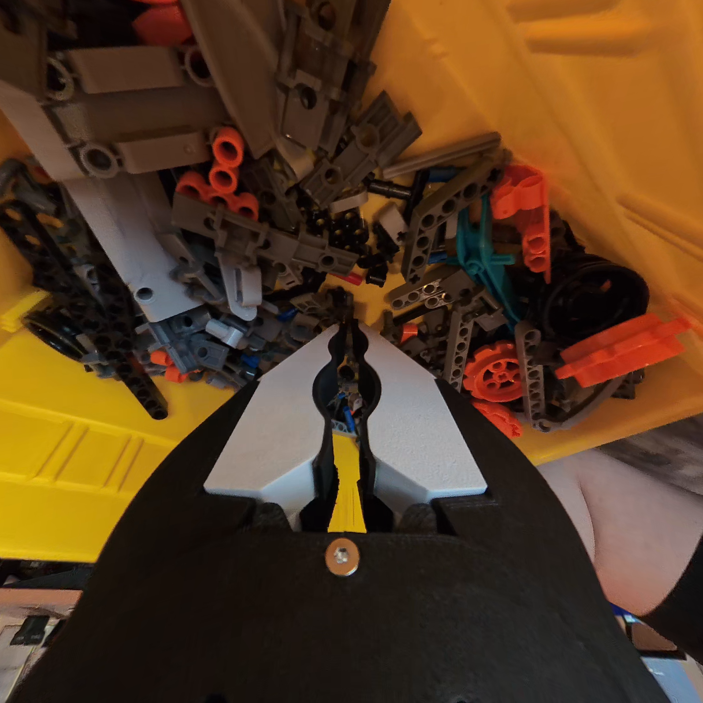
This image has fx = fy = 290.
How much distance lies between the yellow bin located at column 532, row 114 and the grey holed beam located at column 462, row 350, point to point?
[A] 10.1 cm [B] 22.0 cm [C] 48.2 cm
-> A
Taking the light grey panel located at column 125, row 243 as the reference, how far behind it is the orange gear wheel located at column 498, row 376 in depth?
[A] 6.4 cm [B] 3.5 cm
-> A
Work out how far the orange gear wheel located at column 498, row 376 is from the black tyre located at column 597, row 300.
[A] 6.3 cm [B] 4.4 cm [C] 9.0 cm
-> A
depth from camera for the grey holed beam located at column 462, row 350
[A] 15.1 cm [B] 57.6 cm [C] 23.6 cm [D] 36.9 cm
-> A
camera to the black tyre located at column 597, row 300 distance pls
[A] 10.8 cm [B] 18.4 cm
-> A
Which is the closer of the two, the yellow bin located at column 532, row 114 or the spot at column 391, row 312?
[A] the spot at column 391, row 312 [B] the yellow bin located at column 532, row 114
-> B
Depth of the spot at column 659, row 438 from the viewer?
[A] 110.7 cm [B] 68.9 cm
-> A
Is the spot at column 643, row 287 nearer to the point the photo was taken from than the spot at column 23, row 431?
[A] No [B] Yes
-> B
